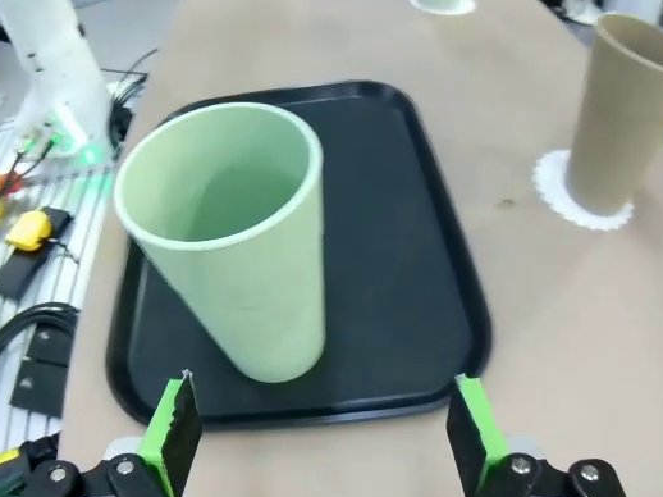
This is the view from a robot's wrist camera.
I need to know which of pixel (415, 154) and pixel (227, 268) is farther from the camera. Use a full sentence.
Answer: Of pixel (415, 154) and pixel (227, 268), the more remote from the camera is pixel (415, 154).
Let me know the depth of pixel (419, 322). Give it in cm. Roughly is fine. Use a full sentence.
Answer: The distance from the camera to pixel (419, 322) is 31cm.
distance pixel (512, 254) and pixel (415, 154)
Give it in cm. Roughly is fine. Use a full sentence.
Answer: Pixel (415, 154) lies at a distance from pixel (512, 254) of about 13cm.
For pixel (410, 74) and pixel (85, 130), which is farther from the camera? Use a full sentence.
Answer: In terms of distance to the camera, between pixel (410, 74) and pixel (85, 130) the larger belongs to pixel (85, 130).
Q: distance between pixel (410, 74) and pixel (309, 242) in cm? Roughly is fine. Use a full sentence.
Answer: In the real scene, pixel (410, 74) and pixel (309, 242) are separated by 37cm, point to point.
